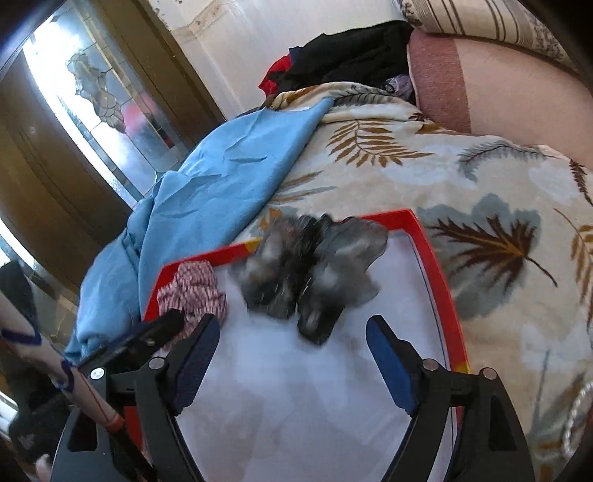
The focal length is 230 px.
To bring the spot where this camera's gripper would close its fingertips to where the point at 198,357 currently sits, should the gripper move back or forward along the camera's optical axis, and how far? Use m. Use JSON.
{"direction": "back", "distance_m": 0.046}

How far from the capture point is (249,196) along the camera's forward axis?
29.6 cm

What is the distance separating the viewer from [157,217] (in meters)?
0.32

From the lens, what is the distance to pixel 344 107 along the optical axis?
35.7cm

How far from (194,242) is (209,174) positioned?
0.644ft

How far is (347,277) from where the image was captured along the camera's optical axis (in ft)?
0.42

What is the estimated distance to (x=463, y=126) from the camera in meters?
0.27

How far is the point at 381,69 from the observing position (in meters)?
0.34

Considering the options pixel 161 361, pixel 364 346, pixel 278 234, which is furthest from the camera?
pixel 278 234

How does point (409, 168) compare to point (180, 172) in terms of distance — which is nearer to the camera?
point (409, 168)

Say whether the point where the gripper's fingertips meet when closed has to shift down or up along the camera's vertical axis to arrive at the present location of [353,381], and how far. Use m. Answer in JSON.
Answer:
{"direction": "down", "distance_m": 0.043}

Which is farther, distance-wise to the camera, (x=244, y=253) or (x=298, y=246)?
(x=244, y=253)

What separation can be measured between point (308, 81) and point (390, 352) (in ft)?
1.97

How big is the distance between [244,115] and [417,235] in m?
0.50

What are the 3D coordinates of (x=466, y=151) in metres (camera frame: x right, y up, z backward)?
(0.233, 0.140, -0.215)

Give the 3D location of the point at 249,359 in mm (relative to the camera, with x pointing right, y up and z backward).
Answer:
(-33, -79, -160)

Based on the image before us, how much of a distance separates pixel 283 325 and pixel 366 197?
15.7 cm

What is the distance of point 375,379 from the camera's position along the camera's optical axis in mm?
121

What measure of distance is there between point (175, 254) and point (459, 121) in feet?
1.65

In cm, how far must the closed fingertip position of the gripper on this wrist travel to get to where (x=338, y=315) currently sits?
3.3

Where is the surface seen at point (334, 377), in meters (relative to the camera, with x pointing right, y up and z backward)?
(0.027, -0.079, -0.131)

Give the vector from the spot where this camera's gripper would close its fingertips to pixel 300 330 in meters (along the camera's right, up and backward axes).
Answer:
(0.004, -0.012, -0.015)

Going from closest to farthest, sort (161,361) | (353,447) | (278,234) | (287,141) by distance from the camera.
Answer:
(161,361), (353,447), (278,234), (287,141)

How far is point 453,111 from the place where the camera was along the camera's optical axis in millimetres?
262

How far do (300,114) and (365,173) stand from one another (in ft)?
0.71

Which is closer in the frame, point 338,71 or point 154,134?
point 338,71

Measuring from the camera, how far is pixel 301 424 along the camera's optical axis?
0.12m
